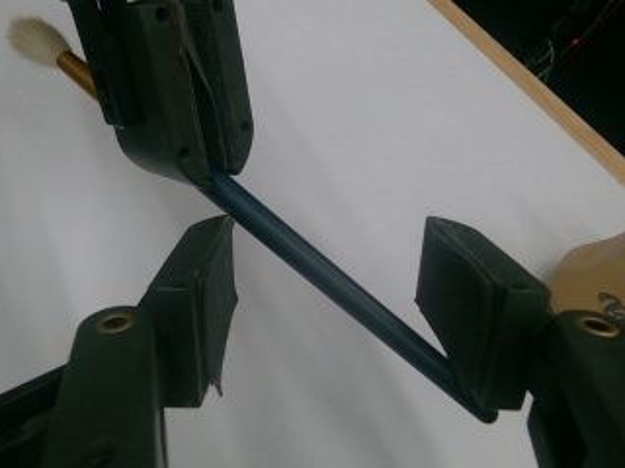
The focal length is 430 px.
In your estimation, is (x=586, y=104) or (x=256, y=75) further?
(x=586, y=104)

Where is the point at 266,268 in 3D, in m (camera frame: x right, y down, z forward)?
(-0.021, 0.016, 0.196)

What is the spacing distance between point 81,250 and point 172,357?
0.401 feet

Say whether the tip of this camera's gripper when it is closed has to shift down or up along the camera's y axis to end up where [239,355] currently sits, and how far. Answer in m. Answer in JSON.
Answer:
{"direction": "down", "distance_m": 0.042}

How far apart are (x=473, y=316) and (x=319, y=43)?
0.983 feet

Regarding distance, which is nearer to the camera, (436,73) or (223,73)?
(223,73)

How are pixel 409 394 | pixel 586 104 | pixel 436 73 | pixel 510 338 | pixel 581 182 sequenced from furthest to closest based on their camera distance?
pixel 586 104
pixel 436 73
pixel 581 182
pixel 409 394
pixel 510 338

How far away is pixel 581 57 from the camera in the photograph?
1658 millimetres

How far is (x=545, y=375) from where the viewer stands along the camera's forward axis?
0.235ft

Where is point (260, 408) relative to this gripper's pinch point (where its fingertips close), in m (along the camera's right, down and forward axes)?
(-0.023, 0.060, 0.047)

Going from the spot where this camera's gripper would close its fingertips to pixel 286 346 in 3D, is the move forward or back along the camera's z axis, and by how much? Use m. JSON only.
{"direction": "forward", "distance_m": 0.065}

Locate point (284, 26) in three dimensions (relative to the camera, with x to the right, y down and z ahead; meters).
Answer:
(-0.022, -0.162, 0.328)

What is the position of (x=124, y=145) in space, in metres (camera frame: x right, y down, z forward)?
(-0.049, -0.023, 0.107)

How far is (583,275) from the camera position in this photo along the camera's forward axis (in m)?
0.223

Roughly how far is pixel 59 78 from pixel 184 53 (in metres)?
0.176

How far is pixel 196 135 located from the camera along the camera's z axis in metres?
0.092

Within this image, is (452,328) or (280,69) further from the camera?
(280,69)

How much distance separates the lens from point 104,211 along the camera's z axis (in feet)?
0.602

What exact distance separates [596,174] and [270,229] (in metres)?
0.360

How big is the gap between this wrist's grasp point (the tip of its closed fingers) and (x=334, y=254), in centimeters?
10.3

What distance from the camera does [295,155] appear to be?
247 mm

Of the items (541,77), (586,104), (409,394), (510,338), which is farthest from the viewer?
(541,77)

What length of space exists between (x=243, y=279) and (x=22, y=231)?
3.64 inches

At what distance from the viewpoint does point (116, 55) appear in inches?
3.53

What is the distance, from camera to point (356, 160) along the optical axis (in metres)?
0.263

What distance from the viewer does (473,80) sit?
383 millimetres

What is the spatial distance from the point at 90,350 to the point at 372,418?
139 mm
